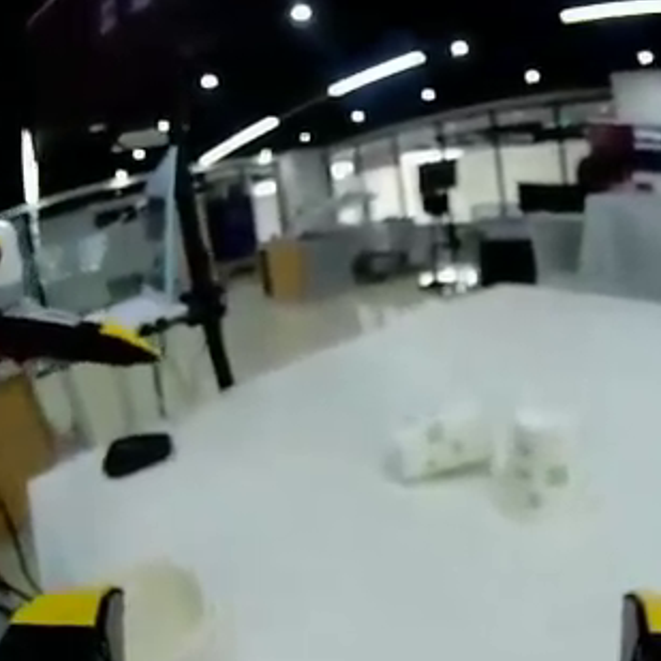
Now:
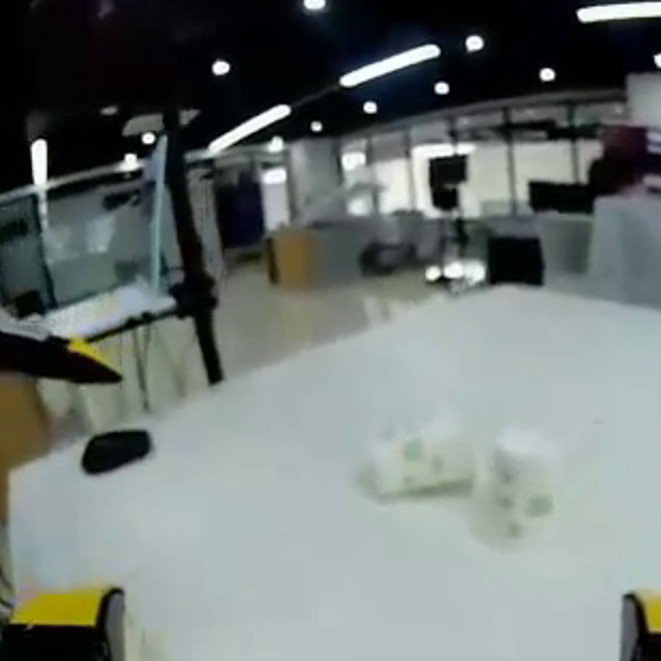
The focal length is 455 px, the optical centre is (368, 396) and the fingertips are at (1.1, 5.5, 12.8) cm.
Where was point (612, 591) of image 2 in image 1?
[619, 580]
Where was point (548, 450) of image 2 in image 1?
[564, 421]
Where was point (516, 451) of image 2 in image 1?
[533, 423]
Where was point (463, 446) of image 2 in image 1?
[481, 428]
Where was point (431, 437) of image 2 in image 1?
[450, 421]
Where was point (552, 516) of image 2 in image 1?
[569, 486]
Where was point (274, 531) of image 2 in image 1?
[305, 518]
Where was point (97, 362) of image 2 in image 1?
[132, 344]
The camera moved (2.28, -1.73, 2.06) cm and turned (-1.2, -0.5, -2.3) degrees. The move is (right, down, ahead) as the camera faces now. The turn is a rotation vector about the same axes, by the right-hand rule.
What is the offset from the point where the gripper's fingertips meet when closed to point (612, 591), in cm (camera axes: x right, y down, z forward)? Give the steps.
Same point in image 1: (619, 580)
Lens distortion: too large to triangulate
Estimated depth ≈ 26.0 cm
Right of the camera ≈ 16.9 cm
Down from the camera ≈ 13.5 cm
Offset = (right, down, depth) − fingertips = (16.9, 13.5, 26.0) − (1.1, 5.5, 12.8) = (15.8, 8.0, 13.2) cm
If I closed now, would that point be between the fingertips? no
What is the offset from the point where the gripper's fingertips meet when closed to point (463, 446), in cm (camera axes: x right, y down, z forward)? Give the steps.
Same point in image 1: (481, 428)
Lens distortion: small
With the camera's turn undone = (481, 428) rotated by (1.2, 0.5, 2.3) degrees = (484, 423)
Disparity in y = 423 − 446 = -23 px
Pixels from centre = 423 − 396 = 27 px
Depth = (focal length × move down − pixels from centre × move ahead) / disparity = (455 × (-1.73) − 27 × 2.06) / (-23) = (-787.15 − 55.62) / (-23) = -842.77 / (-23) = 36.6 cm
Right of the camera ≈ 7.8 cm
Down from the camera ≈ 4.1 cm
Offset = (right, down, depth) − fingertips = (7.8, 4.1, 36.6) − (1.1, 5.5, 12.8) = (6.7, -1.4, 23.8) cm
If I closed now, would that point be between the fingertips? no
